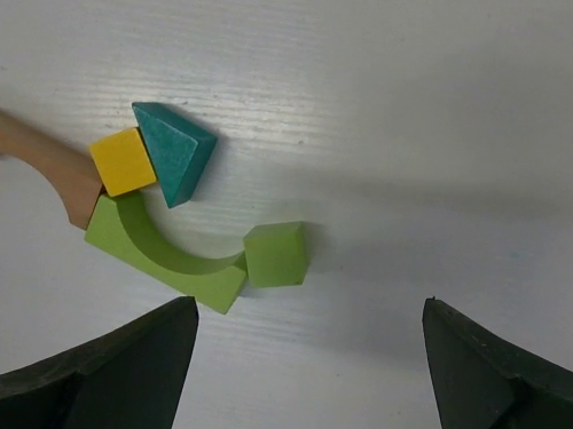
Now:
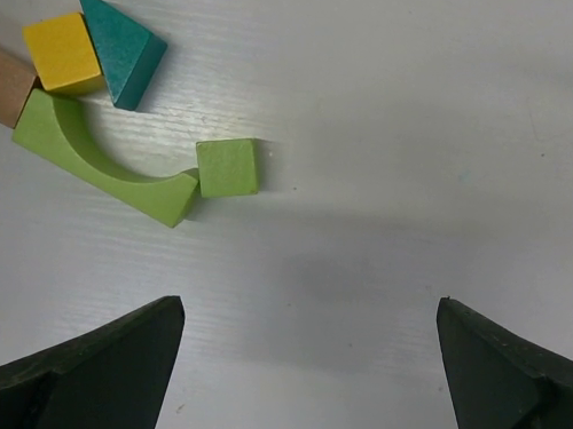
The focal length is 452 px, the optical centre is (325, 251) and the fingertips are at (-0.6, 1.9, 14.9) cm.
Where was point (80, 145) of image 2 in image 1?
[143, 243]
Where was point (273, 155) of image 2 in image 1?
[321, 235]
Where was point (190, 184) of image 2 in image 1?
[240, 274]
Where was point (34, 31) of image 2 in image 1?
[98, 146]
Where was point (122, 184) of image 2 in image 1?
[179, 276]
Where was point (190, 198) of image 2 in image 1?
[240, 286]
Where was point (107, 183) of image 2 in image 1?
[166, 276]
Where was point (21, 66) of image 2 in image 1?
[89, 176]
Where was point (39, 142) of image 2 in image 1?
[107, 241]
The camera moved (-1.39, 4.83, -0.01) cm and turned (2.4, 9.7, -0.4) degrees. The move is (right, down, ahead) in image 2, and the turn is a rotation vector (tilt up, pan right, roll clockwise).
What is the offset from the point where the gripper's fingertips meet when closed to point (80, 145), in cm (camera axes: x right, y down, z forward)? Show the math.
Match in image 1: (143, 243)
Lens distortion: small
Without the rotation = (143, 243) rotated by (-2.4, -9.7, 0.4) degrees = (47, 260)
Parallax in y = 260 − 145 = 115 px
Pixels from centre = 260 − 251 = 9 px
Depth = (focal length × move down − pixels from centre × move ahead) ÷ parallax = (452 × 4.83 − 9 × (-0.01)) ÷ 115 = (2183.16 − (-0.09)) ÷ 115 = 2183.25 ÷ 115 = 19.0 cm
Right of the camera = (x − centre x) × depth ÷ focal length = (80 − 325) × 19.0 ÷ 452 = -10.3 cm
Down from the camera = (y − centre y) × depth ÷ focal length = (145 − 251) × 19.0 ÷ 452 = -4.5 cm
From the fingertips = (right, down, depth) − fingertips = (-10.3, -4.5, 19.0) − (-0.6, 1.9, 14.9) = (-9.7, -6.4, 4.1) cm
If I closed now, would that point be between the fingertips? no
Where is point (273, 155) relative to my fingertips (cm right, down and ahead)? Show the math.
Match in image 1: (321, 235)
Lens distortion: small
Without the rotation = (321, 235) rotated by (-2.4, -9.7, 0.4) degrees = (244, 254)
Parallax in y = 254 − 155 = 99 px
Pixels from centre = 254 − 251 = 3 px
Depth = (focal length × move down − pixels from centre × move ahead) ÷ parallax = (452 × 4.83 − 3 × (-0.01)) ÷ 99 = (2183.16 − (-0.03)) ÷ 99 = 2183.19 ÷ 99 = 22.1 cm
Right of the camera = (x − centre x) × depth ÷ focal length = (273 − 325) × 22.1 ÷ 452 = -2.5 cm
Down from the camera = (y − centre y) × depth ÷ focal length = (155 − 251) × 22.1 ÷ 452 = -4.7 cm
From the fingertips = (right, down, depth) − fingertips = (-2.5, -4.7, 22.1) − (-0.6, 1.9, 14.9) = (-1.9, -6.6, 7.2) cm
If I closed now, would that point be between the fingertips? no
